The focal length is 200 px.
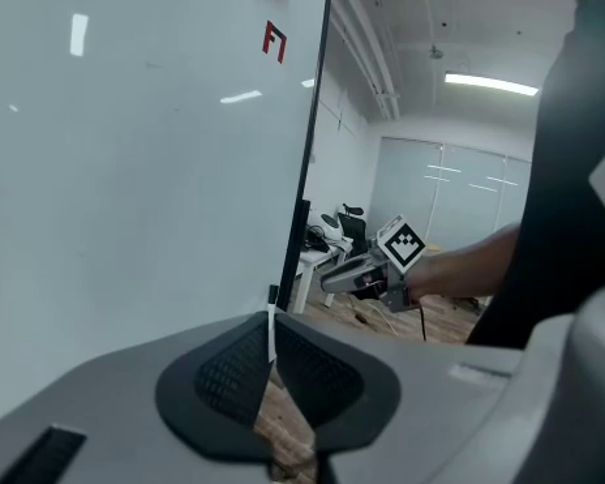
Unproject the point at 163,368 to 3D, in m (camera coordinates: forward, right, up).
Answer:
(0.053, -0.046, -0.046)

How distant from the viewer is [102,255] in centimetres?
12.8

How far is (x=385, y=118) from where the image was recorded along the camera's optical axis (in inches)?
121.60

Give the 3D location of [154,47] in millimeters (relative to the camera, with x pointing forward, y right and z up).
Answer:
(96, -129, 179)

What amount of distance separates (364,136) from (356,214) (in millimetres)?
1488

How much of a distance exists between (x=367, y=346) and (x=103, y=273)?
0.730 feet

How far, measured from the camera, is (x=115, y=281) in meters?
0.145

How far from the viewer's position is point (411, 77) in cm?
253.2

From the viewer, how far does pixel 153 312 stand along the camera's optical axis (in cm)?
19.4

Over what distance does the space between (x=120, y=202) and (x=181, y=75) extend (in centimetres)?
14.5

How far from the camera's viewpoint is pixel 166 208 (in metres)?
0.173

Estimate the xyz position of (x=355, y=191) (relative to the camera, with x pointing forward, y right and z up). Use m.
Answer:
(3.375, 0.936, 0.868)

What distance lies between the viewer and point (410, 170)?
312.4cm

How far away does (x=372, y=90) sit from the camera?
7.380 ft

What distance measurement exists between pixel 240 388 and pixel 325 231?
151.7 centimetres

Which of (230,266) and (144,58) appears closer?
(144,58)

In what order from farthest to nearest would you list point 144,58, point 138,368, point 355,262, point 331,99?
point 331,99 → point 355,262 → point 144,58 → point 138,368

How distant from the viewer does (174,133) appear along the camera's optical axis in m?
0.152

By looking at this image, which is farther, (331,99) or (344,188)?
(344,188)

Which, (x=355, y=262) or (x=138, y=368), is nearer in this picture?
(x=138, y=368)

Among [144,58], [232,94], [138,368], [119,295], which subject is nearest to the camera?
[138,368]

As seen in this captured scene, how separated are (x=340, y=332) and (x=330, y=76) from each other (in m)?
2.672

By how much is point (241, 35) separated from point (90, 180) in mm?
249
